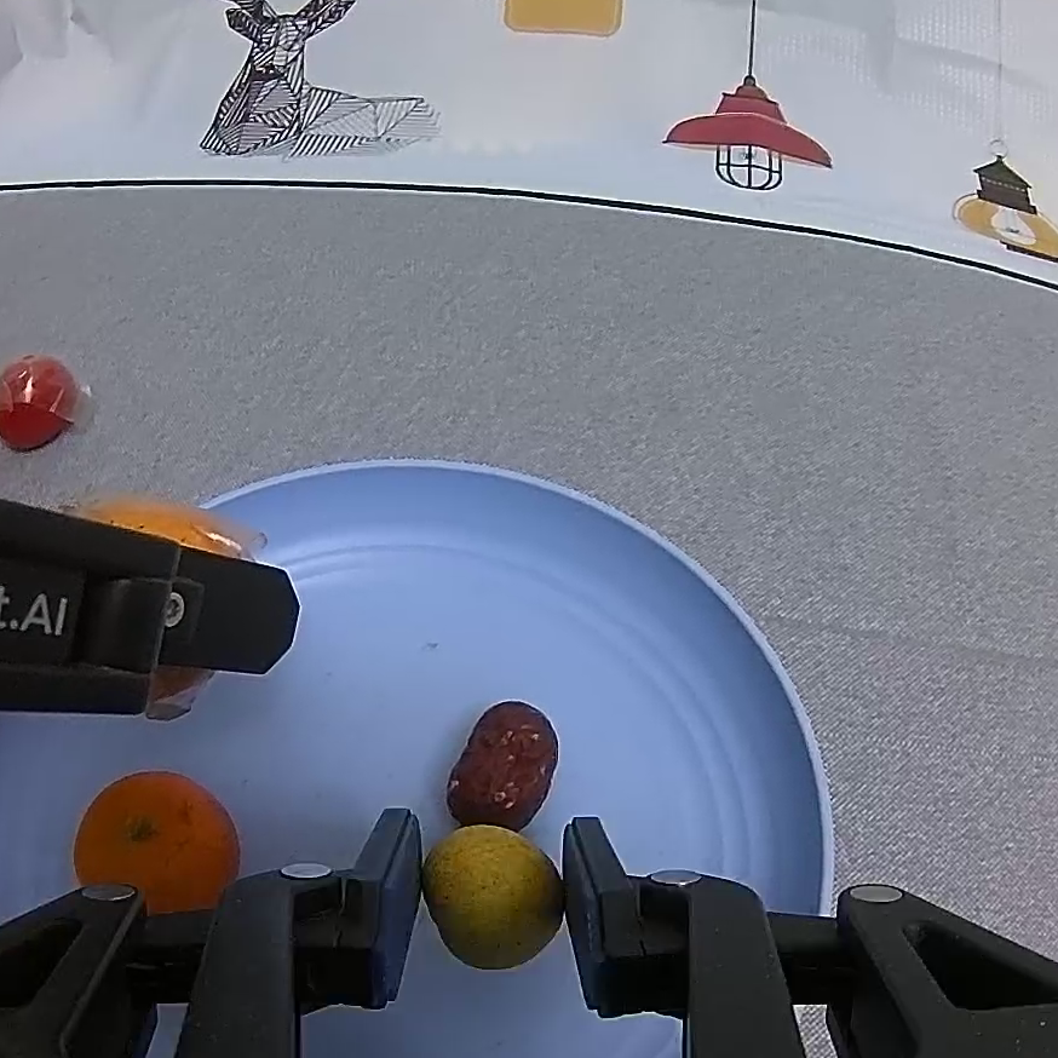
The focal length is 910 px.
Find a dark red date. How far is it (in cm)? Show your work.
Pixel: (505, 764)
Endpoints: (461, 754), (551, 784)
Size in the image = √((551 - 461)² + (784 - 754)²) = 95 px
True size ≈ 2.1 cm
Depth = focal length · true size / size in the image = 910 · 2.1 / 95 = 20.1 cm
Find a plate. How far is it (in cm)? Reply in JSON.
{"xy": [624, 613], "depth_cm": 22.9}
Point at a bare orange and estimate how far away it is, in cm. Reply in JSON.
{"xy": [157, 843], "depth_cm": 17.5}
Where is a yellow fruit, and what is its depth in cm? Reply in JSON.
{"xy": [493, 897], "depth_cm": 12.8}
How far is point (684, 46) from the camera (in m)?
0.383
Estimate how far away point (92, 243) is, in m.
0.359
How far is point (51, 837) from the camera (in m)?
0.197
